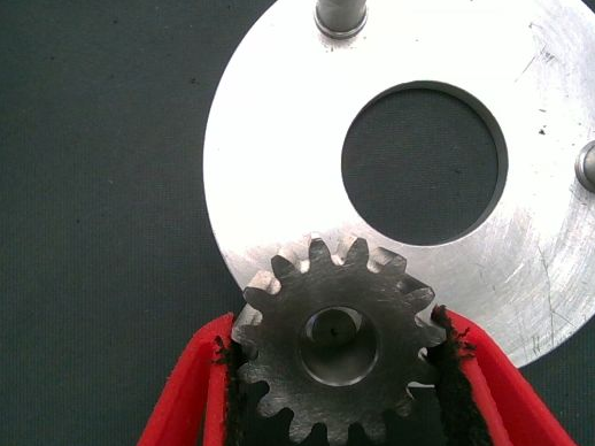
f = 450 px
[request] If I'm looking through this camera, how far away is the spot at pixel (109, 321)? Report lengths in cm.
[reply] Depth: 14.0 centimetres.
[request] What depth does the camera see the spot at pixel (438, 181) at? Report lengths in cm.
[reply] Roughly 13.7 centimetres.
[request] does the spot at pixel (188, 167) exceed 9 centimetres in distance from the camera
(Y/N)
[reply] Y
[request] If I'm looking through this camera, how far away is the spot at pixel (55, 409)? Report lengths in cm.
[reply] Somewhere near 14.1 centimetres.
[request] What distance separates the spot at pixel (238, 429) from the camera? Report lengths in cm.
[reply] Roughly 7.8 centimetres.
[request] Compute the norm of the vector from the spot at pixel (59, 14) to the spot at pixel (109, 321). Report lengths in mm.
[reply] They're about 100 millimetres apart.
